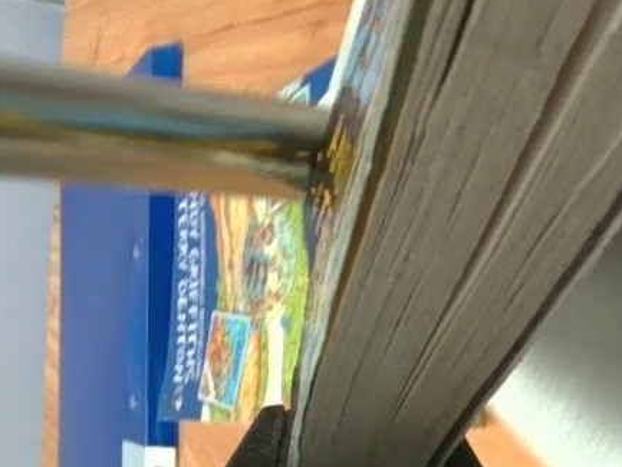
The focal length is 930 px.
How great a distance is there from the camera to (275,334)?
35.2 centimetres

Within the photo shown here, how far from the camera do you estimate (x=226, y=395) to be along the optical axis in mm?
377

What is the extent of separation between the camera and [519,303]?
87 mm

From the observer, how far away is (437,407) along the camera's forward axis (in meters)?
0.094

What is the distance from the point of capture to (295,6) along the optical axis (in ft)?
1.350

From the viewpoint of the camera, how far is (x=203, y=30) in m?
0.501

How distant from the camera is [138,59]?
0.593 metres

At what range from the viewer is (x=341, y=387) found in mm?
93

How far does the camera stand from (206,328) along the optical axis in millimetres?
407

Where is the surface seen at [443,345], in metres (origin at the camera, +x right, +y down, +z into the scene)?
(0.013, 0.011, 0.089)
